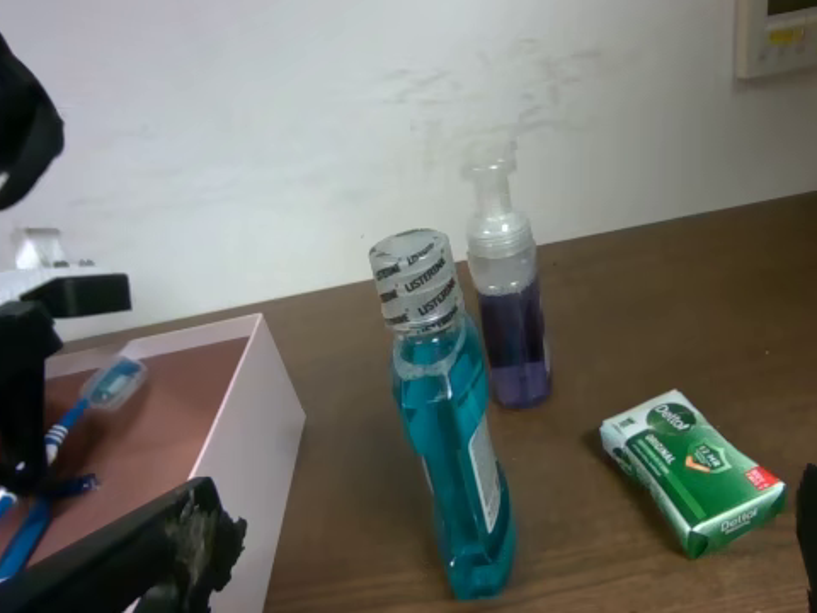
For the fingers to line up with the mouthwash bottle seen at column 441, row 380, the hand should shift 18 mm to the left.
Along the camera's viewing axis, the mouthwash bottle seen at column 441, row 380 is 212 mm out.
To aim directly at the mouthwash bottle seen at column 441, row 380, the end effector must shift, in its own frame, down.
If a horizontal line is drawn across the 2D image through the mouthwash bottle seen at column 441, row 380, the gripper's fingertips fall below it.
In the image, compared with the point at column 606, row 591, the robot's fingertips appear higher.
